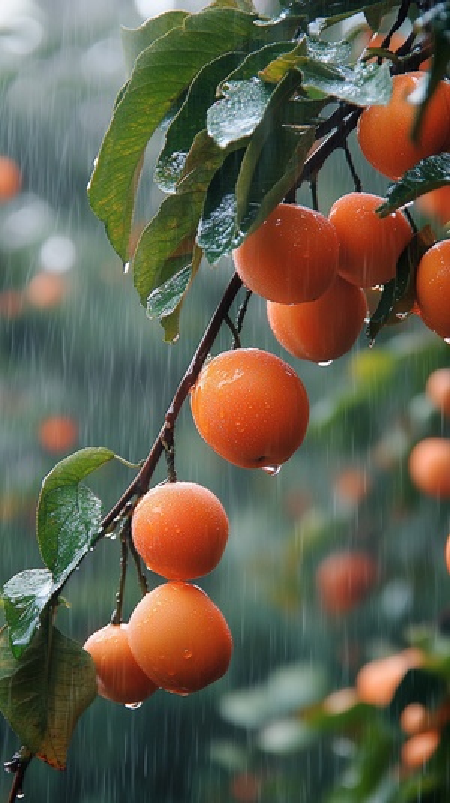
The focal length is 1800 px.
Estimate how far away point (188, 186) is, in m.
0.874
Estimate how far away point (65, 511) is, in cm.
94.0
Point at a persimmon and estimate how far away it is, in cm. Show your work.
Position in the image: (251, 407)
Endpoints: (212, 359), (288, 458)
Size in the image = sqrt((288 - 212)**2 + (458 - 359)**2) = 125 px
True size ~ 6.5 cm
Depth = focal length * true size / size in the image = 1800 * 6.5 / 125 = 93.6 cm
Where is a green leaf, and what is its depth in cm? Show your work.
Position in the image: (155, 104)
Endpoints: (95, 212), (215, 8)
Size in the image = sqrt((215 - 95)**2 + (212 - 8)**2) = 237 px
True size ~ 11.8 cm
Depth = focal length * true size / size in the image = 1800 * 11.8 / 237 = 89.6 cm
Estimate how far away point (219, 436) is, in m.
0.926
